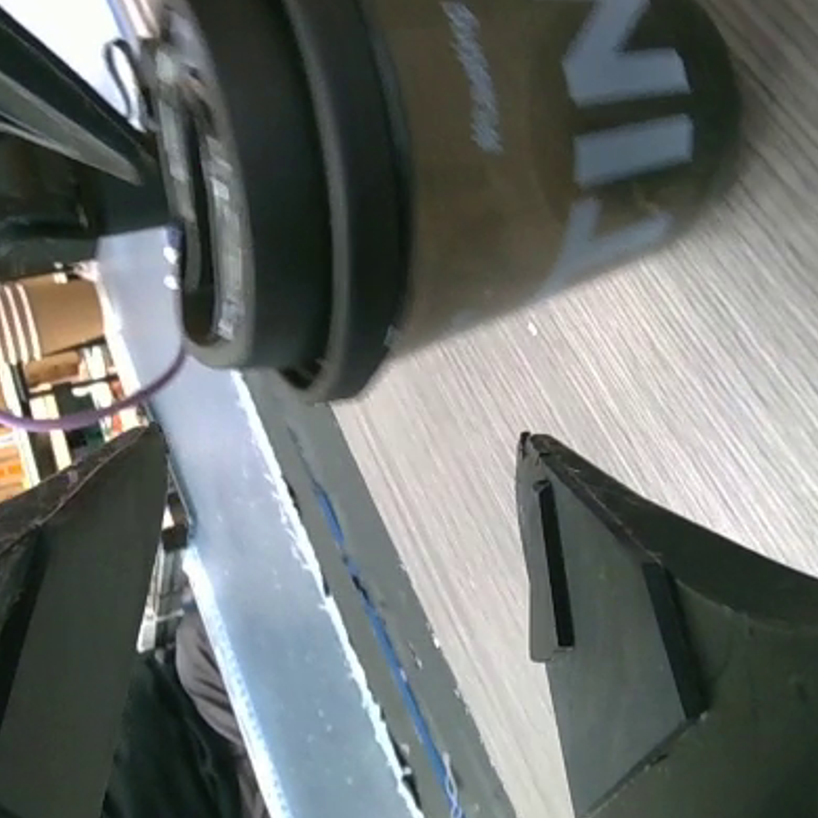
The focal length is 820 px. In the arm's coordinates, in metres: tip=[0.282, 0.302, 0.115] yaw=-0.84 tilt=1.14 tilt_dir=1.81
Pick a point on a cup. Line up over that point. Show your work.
Cup: pixel (416, 143)
Where the gripper would land: (720, 344)
Error right in the image ≈ 0.006 m, ignoring height (the point only appears left of the landing spot because of the viewpoint)
Error up in the image ≈ 0.055 m
Image right, in the arm's axes = (cos(yaw), sin(yaw)) = (cos(-0.84), sin(-0.84)) = (0.667, -0.745)
Image up, in the arm's axes = (-sin(yaw), cos(yaw)) = (0.745, 0.667)
Move = error right × image right + error up × image up = 0.006 × (0.667, -0.745) + 0.055 × (0.745, 0.667) = (0.045, 0.032) m
Goal = tip + move = (0.282, 0.302) + (0.045, 0.032) = (0.327, 0.334) m
Distance to move = √(0.045² + 0.032²) = 0.055 m
Lined up before the move (within 0.02 m)? 0.055 ≥ 0.02, so no
